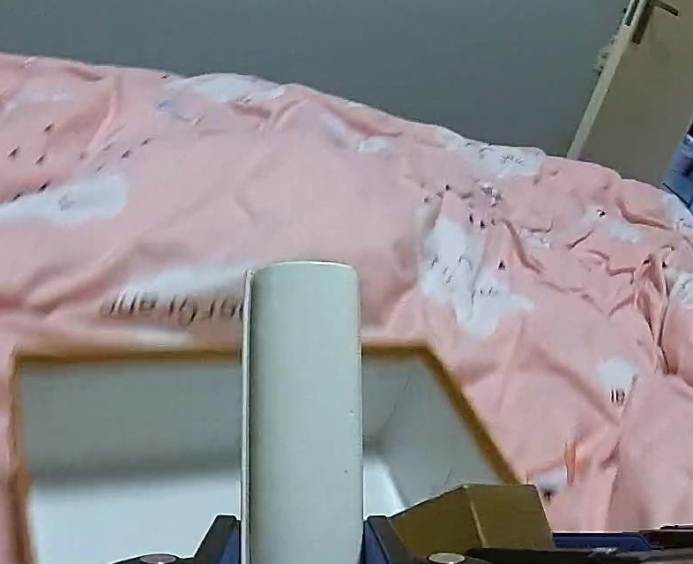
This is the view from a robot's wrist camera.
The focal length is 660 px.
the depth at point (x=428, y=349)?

About 48.3 centimeters

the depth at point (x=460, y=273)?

About 77.9 centimeters

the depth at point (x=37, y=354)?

About 35.3 centimeters

